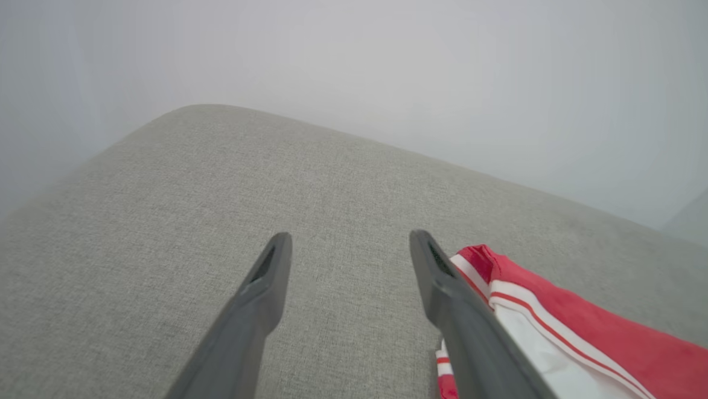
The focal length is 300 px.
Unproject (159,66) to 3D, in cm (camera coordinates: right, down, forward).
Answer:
(-37.2, -25.5, 55.3)

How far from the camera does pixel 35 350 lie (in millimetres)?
158

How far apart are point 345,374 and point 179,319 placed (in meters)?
0.109

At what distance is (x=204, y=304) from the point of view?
19.4 centimetres

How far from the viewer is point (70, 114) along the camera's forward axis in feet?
1.989

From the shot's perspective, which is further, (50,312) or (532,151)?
(532,151)

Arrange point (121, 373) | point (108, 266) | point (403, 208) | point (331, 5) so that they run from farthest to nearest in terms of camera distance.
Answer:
point (331, 5) → point (403, 208) → point (108, 266) → point (121, 373)

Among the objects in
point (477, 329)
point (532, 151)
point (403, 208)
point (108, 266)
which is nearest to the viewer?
point (477, 329)

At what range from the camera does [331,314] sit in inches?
8.14

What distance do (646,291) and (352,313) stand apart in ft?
0.920

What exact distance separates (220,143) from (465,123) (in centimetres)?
44.4

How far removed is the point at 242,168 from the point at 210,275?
13.5 centimetres

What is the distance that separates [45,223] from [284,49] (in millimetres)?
426

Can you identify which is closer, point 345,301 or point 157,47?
point 345,301

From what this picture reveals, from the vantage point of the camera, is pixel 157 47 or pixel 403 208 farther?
pixel 157 47

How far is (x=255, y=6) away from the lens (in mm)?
476

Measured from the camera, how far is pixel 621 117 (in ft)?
1.775

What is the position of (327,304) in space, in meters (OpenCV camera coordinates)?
(-0.019, 0.074, 0.211)

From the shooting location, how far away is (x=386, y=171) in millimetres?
354

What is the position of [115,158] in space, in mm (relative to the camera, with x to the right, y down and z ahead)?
(-243, -42, 295)

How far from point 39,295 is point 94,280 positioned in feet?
0.101

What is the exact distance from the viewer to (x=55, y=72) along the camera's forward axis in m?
0.558

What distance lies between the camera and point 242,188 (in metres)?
0.287
